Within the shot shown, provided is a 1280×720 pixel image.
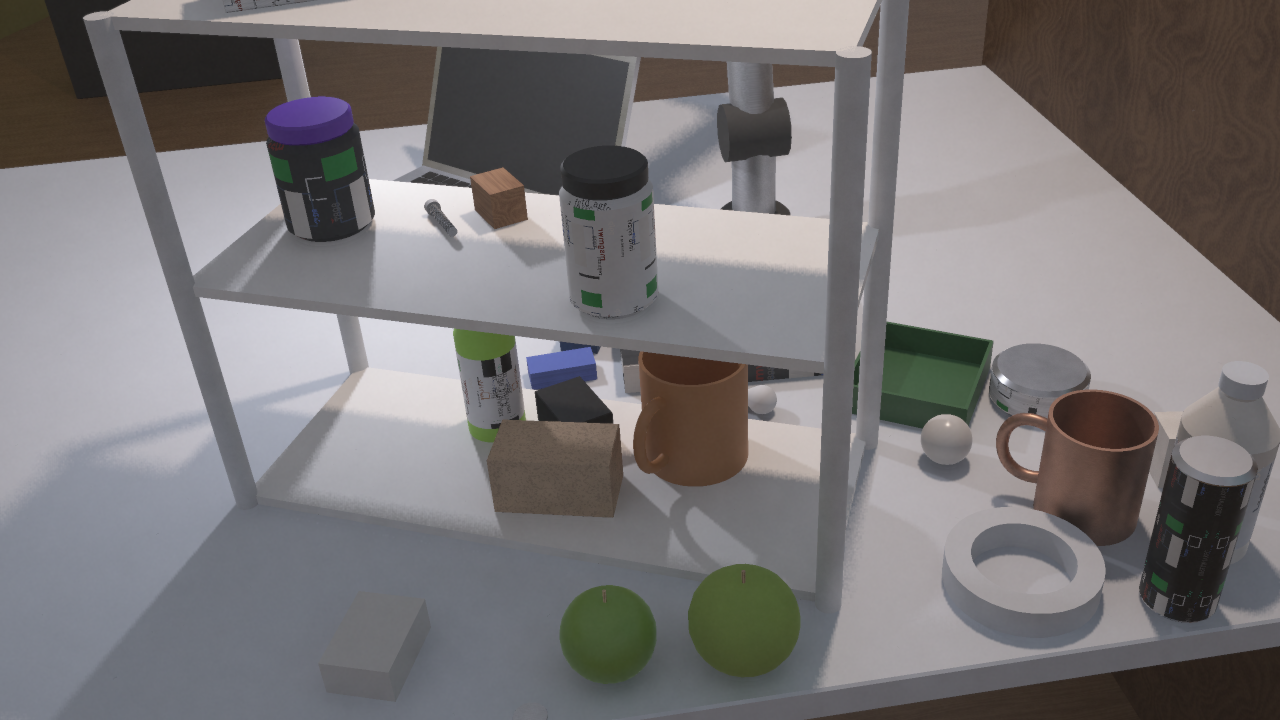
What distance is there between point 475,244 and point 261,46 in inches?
123.40

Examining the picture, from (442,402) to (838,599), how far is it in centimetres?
43.3

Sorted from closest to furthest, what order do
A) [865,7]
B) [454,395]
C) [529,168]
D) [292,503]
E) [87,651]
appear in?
[865,7] → [87,651] → [292,503] → [454,395] → [529,168]

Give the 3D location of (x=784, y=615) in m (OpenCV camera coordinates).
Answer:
(0.097, 0.172, 0.800)

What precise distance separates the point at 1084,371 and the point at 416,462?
597 millimetres

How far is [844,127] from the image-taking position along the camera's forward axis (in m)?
0.67

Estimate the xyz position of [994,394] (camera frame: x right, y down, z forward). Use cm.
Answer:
(32.0, 3.1, 107.3)

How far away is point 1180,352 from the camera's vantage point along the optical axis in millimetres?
1134

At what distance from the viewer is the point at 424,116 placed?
3472 mm

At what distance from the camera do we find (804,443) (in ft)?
3.39

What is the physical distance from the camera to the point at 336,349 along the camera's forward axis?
122.1cm

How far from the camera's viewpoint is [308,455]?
3.472ft

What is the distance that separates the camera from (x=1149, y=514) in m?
0.95

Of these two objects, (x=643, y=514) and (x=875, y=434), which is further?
(x=875, y=434)

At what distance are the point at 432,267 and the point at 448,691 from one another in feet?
1.02

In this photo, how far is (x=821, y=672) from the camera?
0.83 m

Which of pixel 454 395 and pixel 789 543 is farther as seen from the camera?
pixel 454 395
